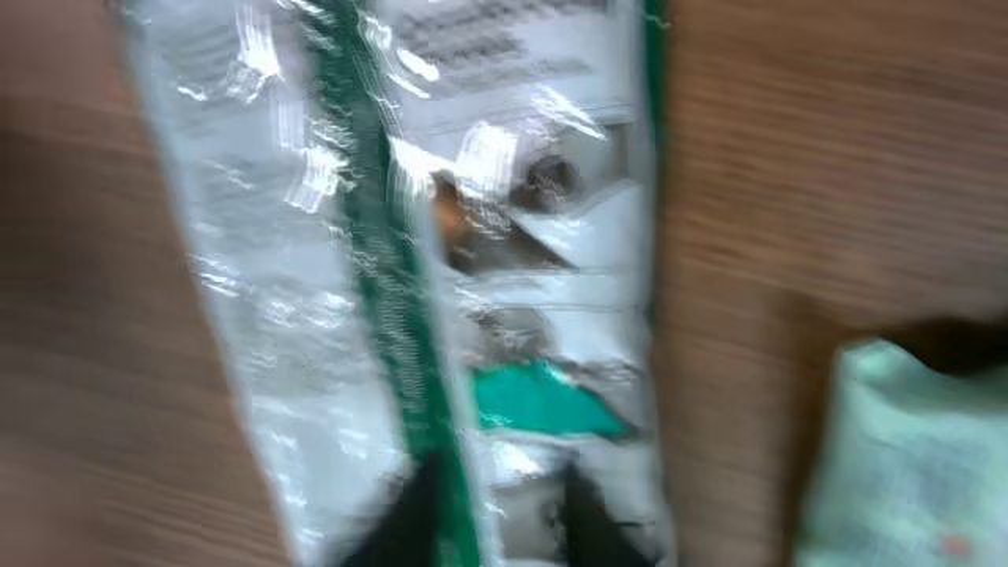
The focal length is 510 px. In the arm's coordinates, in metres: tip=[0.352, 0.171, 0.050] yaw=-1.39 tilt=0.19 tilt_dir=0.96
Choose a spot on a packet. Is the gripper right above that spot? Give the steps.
Packet: at (394, 237)
Going straight down, the gripper lands at: (527, 342)
Offset right in the picture: about -0.039 m
Offset up in the picture: about 0.031 m
Picture right, in the arm's axes = (cos(yaw), sin(yaw)) = (cos(-1.39), sin(-1.39)) = (0.180, -0.984)
Picture up, in the arm's axes = (-sin(yaw), cos(yaw)) = (0.984, 0.180)
Move = offset right * picture right + offset up * picture up = -0.039 * (0.180, -0.984) + 0.031 * (0.984, 0.180) = (0.023, 0.044) m
Goal = tip + move = (0.352, 0.171) + (0.023, 0.044) = (0.375, 0.215) m
Distance to move = sqrt(0.023^2 + 0.044^2) = 0.050 m
Lined up (within 0.02 m)? 0.050 >= 0.02, so no
